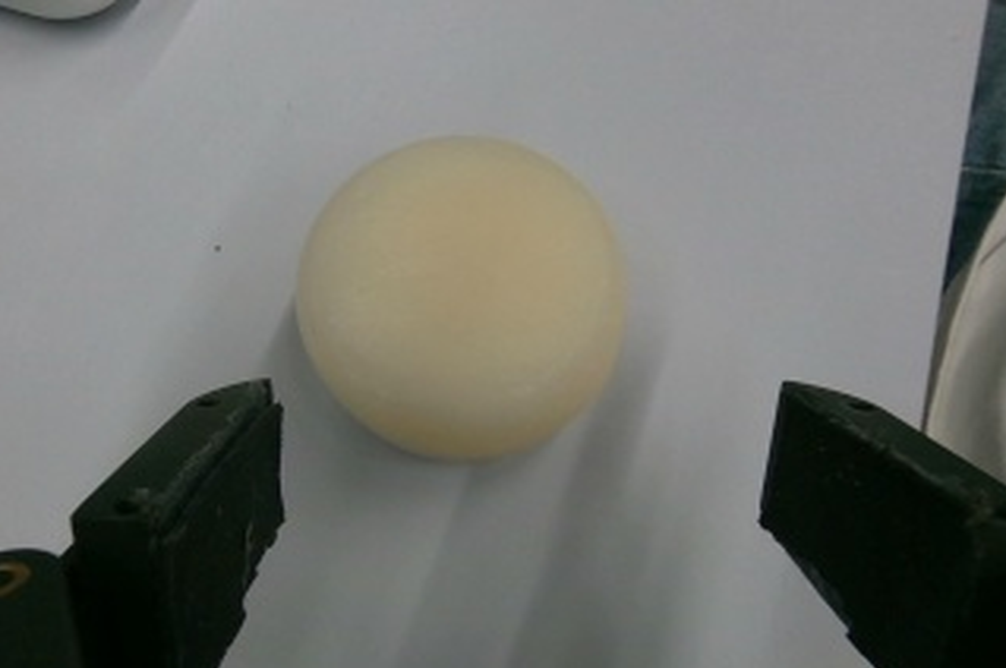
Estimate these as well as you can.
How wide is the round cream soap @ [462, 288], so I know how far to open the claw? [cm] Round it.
6 cm.
